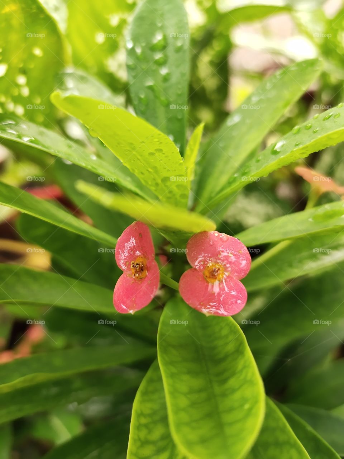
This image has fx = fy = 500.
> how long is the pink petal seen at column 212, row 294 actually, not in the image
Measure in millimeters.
15 mm
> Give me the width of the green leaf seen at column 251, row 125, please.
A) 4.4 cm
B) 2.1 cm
B
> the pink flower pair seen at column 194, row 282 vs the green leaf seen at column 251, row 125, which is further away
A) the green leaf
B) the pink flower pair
A
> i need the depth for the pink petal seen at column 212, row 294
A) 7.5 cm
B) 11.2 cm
B
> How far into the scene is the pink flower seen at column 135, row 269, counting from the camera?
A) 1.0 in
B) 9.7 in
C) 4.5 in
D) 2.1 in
C
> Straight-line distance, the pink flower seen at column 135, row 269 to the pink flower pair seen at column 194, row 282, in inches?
0.5 in
